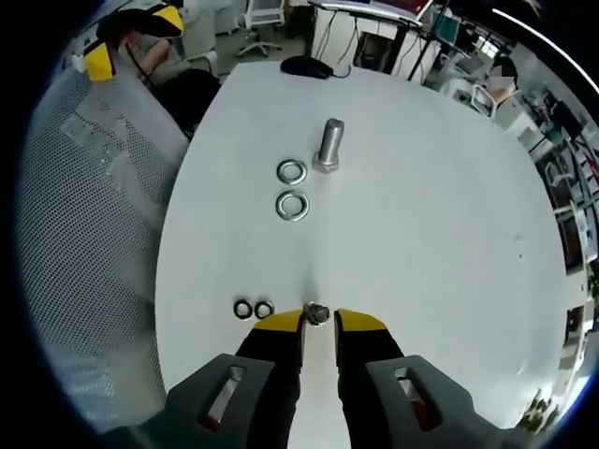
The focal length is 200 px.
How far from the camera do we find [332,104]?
28.8cm

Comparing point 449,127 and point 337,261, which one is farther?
point 449,127

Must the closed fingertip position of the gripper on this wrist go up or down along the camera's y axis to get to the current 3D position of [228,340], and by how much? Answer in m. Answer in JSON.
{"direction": "down", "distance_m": 0.057}

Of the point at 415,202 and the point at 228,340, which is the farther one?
the point at 415,202

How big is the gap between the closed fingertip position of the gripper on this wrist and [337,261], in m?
0.066

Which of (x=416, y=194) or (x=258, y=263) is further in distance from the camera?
(x=416, y=194)

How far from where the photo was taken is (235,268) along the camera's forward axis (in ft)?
0.581

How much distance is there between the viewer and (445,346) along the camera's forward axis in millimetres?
160

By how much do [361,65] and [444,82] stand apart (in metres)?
1.049

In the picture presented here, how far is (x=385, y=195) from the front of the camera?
0.227 m

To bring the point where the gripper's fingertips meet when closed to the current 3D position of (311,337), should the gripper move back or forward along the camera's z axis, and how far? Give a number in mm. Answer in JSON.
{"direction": "forward", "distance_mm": 32}

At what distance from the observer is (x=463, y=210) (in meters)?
0.237

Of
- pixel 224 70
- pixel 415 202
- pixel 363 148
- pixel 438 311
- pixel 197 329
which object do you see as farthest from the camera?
pixel 224 70

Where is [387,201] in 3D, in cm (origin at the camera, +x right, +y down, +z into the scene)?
(9.0, -2.4, 22.4)

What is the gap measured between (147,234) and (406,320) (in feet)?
1.060

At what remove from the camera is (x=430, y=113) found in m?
0.330

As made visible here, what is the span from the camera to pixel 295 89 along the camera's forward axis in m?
0.299

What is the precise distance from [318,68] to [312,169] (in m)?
0.255

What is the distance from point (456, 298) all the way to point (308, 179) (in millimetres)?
239

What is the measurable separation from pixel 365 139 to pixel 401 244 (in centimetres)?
15.7

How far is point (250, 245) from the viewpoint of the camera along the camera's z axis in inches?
7.39

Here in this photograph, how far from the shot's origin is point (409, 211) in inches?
8.76

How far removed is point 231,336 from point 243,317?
2.4 cm

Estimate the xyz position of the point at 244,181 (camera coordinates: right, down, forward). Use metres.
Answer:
(-0.079, -0.046, 0.215)

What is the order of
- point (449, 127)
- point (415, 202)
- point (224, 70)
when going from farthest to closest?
1. point (224, 70)
2. point (449, 127)
3. point (415, 202)

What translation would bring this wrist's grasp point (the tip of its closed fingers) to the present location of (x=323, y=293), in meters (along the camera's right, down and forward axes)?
(-0.002, 0.013, 0.050)

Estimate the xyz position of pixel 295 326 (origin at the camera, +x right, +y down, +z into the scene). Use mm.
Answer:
(-9, 52, 86)
